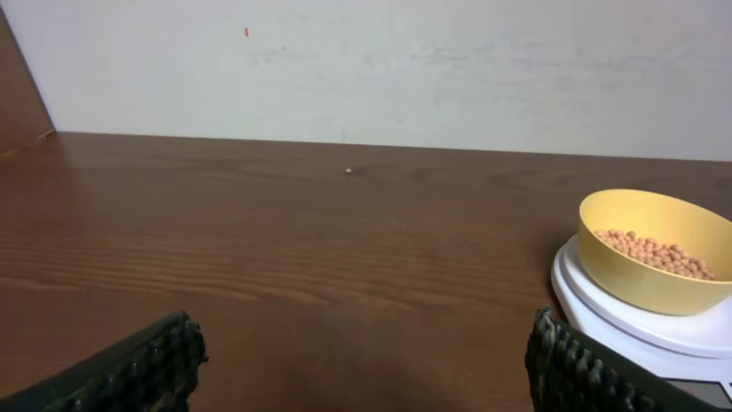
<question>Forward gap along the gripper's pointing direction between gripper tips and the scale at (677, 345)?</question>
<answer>11.6 cm.</answer>
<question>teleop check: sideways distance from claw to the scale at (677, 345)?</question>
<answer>Right by 21.3 cm.</answer>
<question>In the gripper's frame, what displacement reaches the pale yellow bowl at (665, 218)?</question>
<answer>Right by 25.7 cm / down by 7.7 cm / forward by 21.3 cm.</answer>
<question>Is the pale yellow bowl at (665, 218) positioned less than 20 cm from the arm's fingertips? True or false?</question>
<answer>False.</answer>
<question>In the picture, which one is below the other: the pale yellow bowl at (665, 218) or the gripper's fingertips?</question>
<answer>The gripper's fingertips.</answer>
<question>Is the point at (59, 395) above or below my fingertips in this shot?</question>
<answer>Below.</answer>
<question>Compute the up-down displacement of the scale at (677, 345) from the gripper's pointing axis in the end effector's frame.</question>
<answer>Down by 12.5 cm.</answer>
